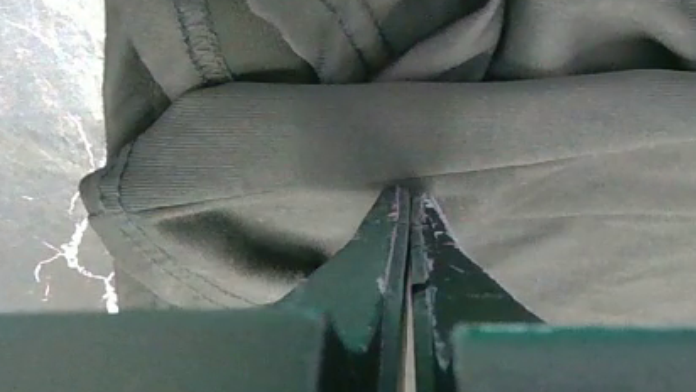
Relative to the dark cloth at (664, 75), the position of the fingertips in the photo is lower.
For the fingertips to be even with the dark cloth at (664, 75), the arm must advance 1.8 cm.
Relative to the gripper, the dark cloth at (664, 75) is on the right.
